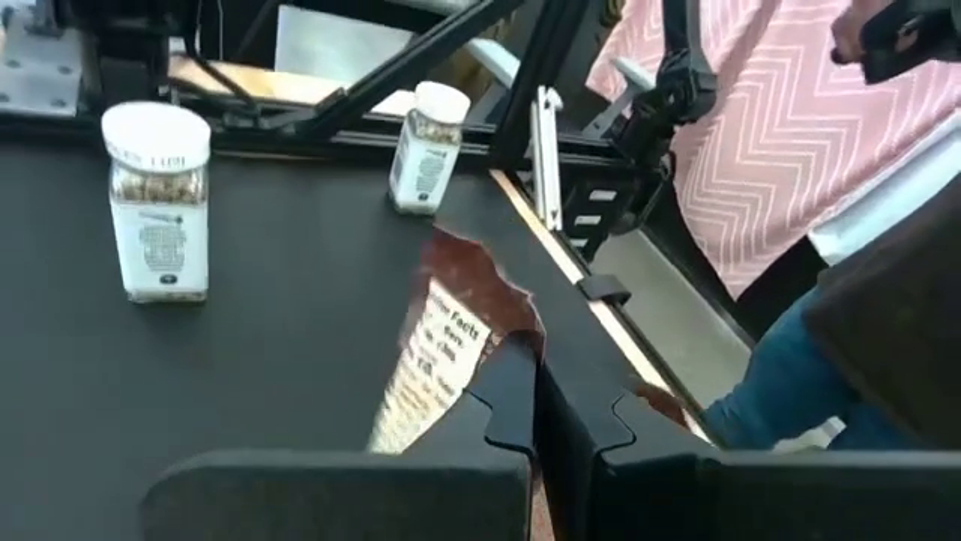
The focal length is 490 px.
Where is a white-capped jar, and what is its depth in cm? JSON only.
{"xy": [155, 132], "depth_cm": 23.5}
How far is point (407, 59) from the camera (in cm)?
43.9
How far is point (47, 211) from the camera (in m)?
0.311
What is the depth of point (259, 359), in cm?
28.7
